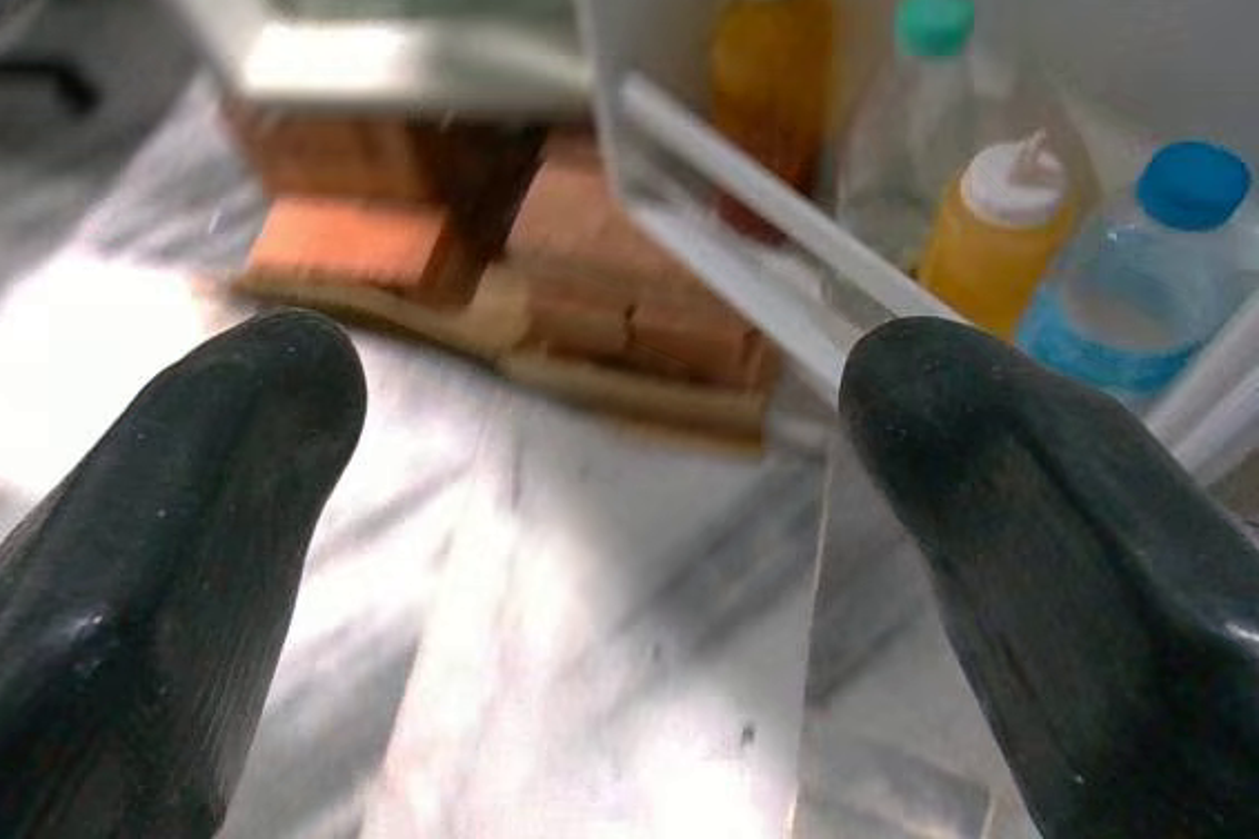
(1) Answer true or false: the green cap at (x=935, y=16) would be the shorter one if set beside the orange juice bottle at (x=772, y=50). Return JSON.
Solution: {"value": "true"}
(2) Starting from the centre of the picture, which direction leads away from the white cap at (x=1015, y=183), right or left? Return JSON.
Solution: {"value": "left"}
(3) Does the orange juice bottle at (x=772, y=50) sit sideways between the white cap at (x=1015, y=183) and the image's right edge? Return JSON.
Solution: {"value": "no"}
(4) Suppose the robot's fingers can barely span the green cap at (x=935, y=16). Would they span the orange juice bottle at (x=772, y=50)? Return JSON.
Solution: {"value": "no"}
